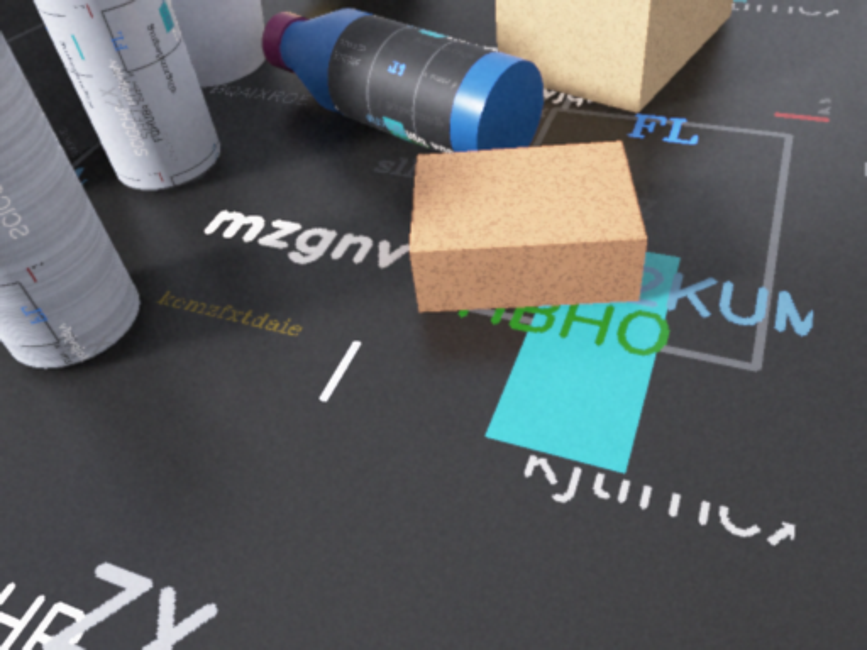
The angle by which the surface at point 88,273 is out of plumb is 0 degrees.
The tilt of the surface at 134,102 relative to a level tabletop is 90 degrees.
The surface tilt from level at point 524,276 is 90 degrees.
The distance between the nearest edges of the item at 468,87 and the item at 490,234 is 0.5 inches.
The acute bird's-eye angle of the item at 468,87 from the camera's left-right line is 40 degrees.
